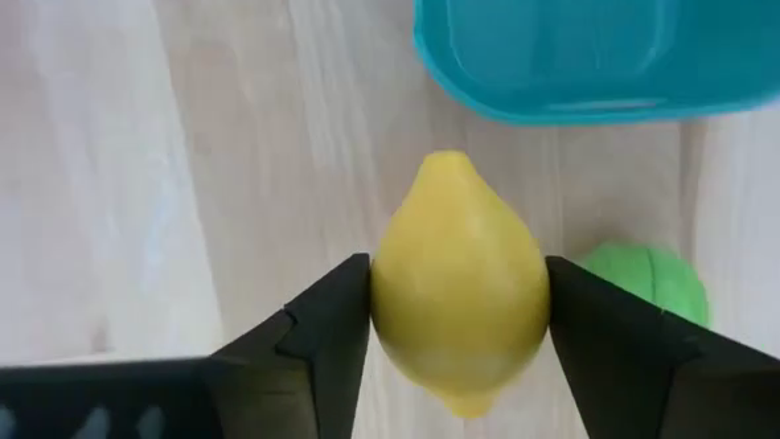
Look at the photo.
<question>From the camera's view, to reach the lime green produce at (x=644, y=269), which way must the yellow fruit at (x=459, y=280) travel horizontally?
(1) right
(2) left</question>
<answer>(1) right</answer>
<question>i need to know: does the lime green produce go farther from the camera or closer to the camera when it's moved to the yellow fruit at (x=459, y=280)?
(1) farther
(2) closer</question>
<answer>(2) closer</answer>
